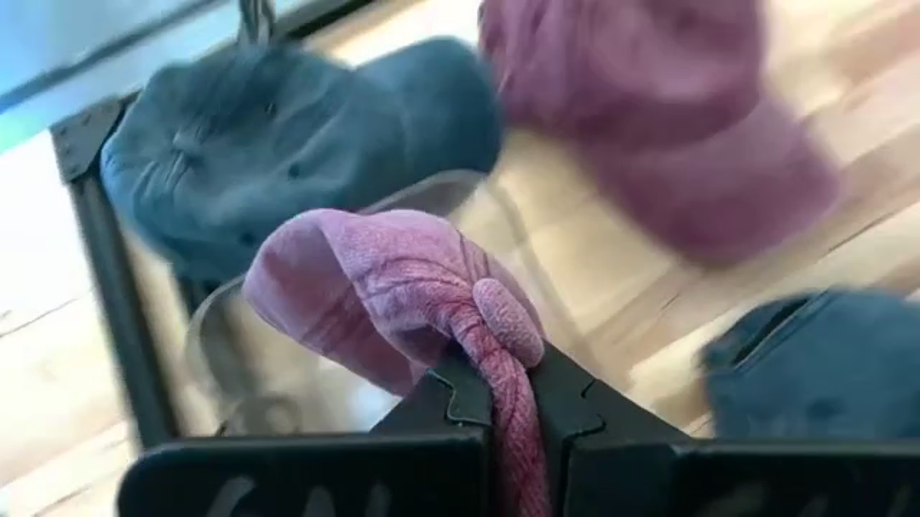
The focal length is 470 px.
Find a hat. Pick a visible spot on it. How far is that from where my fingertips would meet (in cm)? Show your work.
Where the fingertips would meet: at (506, 344), depth ≈ 11.0 cm
Hat: at (266, 134), depth ≈ 30.7 cm
Ahead = object depth - fingertip depth = 30.7 - 11.0 = 19.7 cm
Right of the fingertips ≈ -14.0 cm
Down from the fingertips ≈ -10.4 cm
Straight-line distance = sqrt(ahead^2 + right^2 + down^2) = sqrt(19.7^2 + (-14.0)^2 + (-10.4)^2) = 26.3 cm
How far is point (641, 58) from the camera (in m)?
0.27
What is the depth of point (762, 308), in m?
0.29
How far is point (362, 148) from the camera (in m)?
0.28
